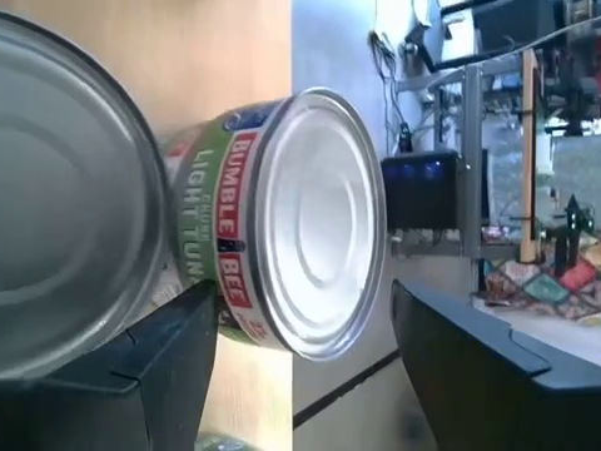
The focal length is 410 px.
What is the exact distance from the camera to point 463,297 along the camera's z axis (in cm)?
450.9

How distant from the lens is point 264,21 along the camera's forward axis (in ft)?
0.679

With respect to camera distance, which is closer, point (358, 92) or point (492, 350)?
point (492, 350)

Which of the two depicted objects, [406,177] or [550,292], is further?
[550,292]

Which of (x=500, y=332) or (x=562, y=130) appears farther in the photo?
(x=562, y=130)

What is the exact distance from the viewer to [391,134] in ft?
9.580

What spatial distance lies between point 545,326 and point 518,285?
18.48 inches

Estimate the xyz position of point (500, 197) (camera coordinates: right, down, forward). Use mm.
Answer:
(1594, -226, 3368)

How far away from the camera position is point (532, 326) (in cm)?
437.2

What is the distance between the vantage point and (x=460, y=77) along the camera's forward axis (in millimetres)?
2977

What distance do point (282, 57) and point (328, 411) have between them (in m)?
2.298

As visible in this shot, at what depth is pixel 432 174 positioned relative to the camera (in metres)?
2.587

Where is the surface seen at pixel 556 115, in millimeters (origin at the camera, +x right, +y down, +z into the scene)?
(1846, -794, 3054)

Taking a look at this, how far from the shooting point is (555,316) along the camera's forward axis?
4.329m

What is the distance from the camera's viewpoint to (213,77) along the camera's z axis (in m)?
0.181

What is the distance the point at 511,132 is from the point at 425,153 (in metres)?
1.112

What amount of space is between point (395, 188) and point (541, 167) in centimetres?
93.4
